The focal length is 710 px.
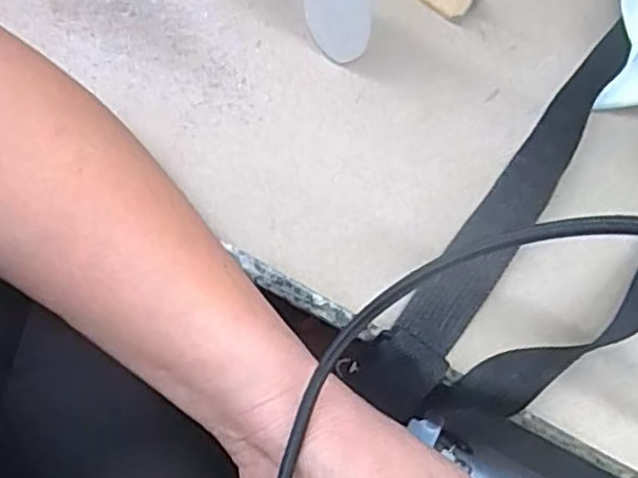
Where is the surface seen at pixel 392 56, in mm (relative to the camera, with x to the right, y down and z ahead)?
(32, -80, 318)

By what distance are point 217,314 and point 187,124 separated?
9.5 cm

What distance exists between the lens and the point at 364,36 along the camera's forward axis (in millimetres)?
304

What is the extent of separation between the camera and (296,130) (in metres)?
0.31

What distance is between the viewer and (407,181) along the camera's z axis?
0.995ft

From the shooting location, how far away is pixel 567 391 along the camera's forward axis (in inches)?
10.96

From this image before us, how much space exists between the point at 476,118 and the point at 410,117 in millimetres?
29

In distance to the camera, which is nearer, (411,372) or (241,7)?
(411,372)

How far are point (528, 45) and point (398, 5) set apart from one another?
0.196 feet

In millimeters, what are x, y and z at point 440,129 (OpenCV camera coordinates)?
(53, -47, 310)

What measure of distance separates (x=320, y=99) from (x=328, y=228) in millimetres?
58

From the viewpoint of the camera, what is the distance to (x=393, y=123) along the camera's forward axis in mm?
310

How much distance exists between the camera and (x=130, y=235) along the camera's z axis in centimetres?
25.7

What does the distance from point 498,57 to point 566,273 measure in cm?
10.0

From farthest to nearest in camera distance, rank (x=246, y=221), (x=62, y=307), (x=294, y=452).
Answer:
(x=246, y=221) → (x=62, y=307) → (x=294, y=452)

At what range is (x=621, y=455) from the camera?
0.28 metres

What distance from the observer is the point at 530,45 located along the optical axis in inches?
12.48

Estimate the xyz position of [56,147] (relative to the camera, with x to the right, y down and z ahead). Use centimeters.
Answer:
(-9.4, -3.2, 25.6)

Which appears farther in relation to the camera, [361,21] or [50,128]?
[361,21]

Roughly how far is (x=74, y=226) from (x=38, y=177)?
22 mm

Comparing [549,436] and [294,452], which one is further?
[549,436]

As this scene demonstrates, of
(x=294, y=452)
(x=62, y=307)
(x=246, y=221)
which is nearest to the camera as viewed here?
(x=294, y=452)

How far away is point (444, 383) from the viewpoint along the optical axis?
28.7 cm
